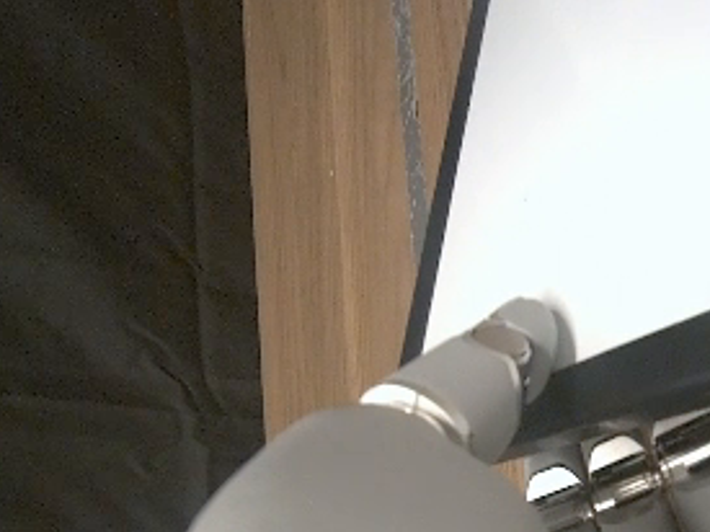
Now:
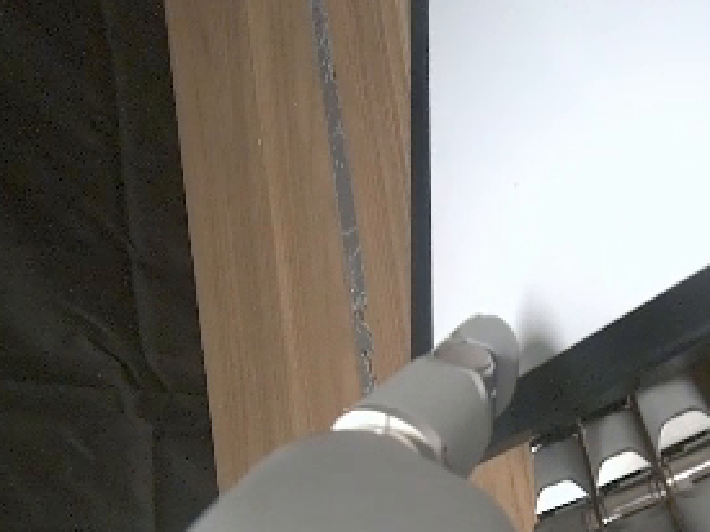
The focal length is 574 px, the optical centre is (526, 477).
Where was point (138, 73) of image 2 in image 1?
[214, 97]
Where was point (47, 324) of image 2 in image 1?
[114, 345]
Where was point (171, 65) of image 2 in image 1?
[247, 89]
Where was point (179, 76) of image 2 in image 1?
[254, 100]
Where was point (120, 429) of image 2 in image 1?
[177, 452]
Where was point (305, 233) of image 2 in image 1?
[376, 271]
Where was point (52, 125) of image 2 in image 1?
[131, 147]
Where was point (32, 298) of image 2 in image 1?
[101, 319]
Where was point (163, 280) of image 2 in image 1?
[227, 302]
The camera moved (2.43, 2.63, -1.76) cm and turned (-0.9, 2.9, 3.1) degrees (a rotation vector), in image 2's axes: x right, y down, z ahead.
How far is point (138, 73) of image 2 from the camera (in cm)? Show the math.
In image 1: (214, 97)
Lens distortion: small, but non-square pixels can throw off triangulation
Estimated depth ≈ 51.7 cm
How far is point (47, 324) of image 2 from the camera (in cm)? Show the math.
In image 1: (114, 345)
Lens distortion: small, but non-square pixels can throw off triangulation
Estimated depth ≈ 44.9 cm
